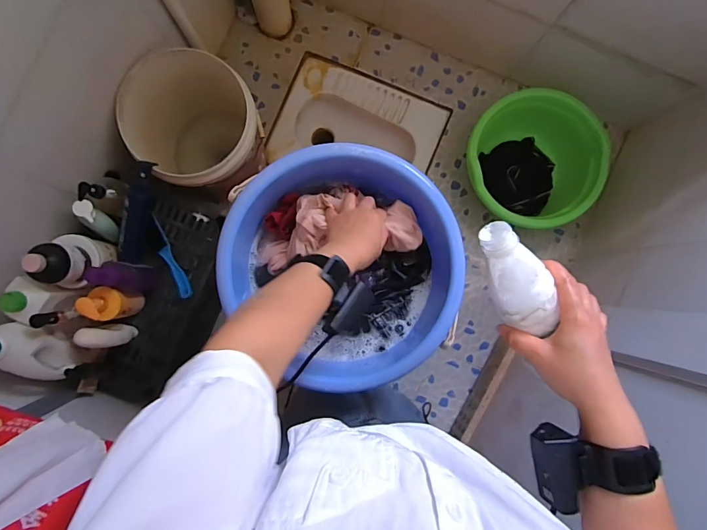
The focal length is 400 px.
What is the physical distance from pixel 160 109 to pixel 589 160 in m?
1.19

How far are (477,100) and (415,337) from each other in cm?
96.2

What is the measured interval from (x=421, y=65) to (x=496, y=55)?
22.6 cm

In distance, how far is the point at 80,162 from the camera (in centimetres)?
90.4

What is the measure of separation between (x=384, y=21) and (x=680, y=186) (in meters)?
0.93

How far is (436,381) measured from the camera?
122.7 cm

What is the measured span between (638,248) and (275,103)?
1095 millimetres

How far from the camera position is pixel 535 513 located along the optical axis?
0.850 feet

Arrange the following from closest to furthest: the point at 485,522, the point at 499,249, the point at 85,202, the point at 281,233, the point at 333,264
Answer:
the point at 485,522, the point at 499,249, the point at 333,264, the point at 281,233, the point at 85,202

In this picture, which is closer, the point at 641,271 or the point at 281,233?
the point at 281,233

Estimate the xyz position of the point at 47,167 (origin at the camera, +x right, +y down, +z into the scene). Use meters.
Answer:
(-0.650, -0.206, 0.839)

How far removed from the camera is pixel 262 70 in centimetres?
126.2

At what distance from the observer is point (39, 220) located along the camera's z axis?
852 millimetres

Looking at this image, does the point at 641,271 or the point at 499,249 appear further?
the point at 641,271

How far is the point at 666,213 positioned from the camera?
1008 mm

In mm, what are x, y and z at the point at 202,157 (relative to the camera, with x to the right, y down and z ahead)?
(-476, -338, 1253)

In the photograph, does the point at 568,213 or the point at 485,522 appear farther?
the point at 568,213

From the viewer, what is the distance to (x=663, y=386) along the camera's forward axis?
2.074 ft

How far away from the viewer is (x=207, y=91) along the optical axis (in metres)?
1.17

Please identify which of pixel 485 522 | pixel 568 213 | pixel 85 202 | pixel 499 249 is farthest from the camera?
pixel 568 213

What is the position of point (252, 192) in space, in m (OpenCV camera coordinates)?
(-0.133, -0.095, 0.525)

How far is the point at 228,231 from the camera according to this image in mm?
525

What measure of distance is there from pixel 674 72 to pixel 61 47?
4.599ft
